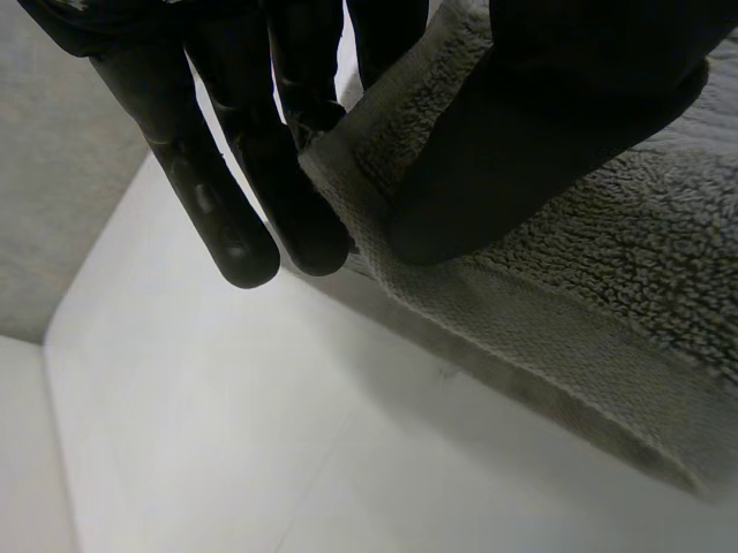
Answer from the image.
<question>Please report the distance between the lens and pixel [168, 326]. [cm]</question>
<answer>36.7 cm</answer>
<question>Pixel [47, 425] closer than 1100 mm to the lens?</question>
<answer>yes</answer>
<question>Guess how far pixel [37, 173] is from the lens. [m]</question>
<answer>0.539 m</answer>
